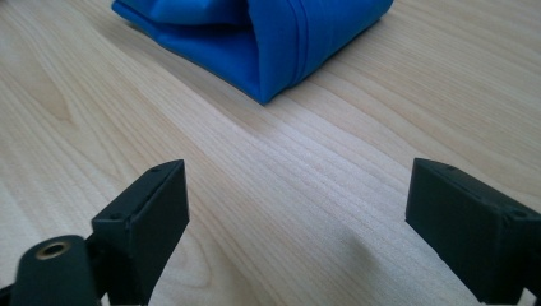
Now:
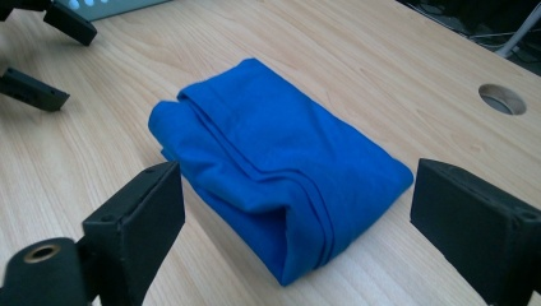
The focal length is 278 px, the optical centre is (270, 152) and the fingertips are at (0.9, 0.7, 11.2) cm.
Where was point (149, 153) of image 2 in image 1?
[104, 22]
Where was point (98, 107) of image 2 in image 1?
out of view
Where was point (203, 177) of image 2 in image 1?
[157, 8]
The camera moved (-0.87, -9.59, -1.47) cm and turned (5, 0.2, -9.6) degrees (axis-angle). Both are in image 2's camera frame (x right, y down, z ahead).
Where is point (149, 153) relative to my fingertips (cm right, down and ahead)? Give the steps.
Match in image 1: (104, 22)
Lens distortion: small
Without the rotation = (104, 22) rotated by (-5, -0.2, 9.6) degrees = (130, 26)
Disparity in y = 26 - 153 = -127 px
Pixels from centre = 26 - 152 = -126 px
Depth = (focal length · move down - pixels from centre · move ahead) / disparity = (278 · (-9.59) - (-126) · (-1.47)) / (-127) = (-2666.02 - 185.22) / (-127) = -2851.24 / (-127) = 22.5 cm
Right of the camera = (x - centre x) · depth / focal length = (149 - 270) · 22.5 / 278 = -9.8 cm
Down from the camera = (y - centre y) · depth / focal length = (153 - 152) · 22.5 / 278 = 0.1 cm
From the fingertips = (right, down, depth) - fingertips = (-9.8, 0.1, 22.5) - (0.9, 0.7, 11.2) = (-10.7, -0.6, 11.3) cm
Between the fingers? no
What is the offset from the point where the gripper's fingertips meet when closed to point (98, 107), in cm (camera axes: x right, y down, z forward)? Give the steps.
Match in image 1: out of view, so can't triangulate
Depth by eye ≈ 24.2 cm
Right of the camera = (x - centre x) · depth / focal length = (98 - 270) · 24.2 / 278 = -15.0 cm
Down from the camera = (y - centre y) · depth / focal length = (107 - 152) · 24.2 / 278 = -3.9 cm
From the fingertips = (right, down, depth) - fingertips = (-15.0, -3.9, 24.2) - (0.9, 0.7, 11.2) = (-15.9, -4.6, 13.0) cm
Between the fingers? no
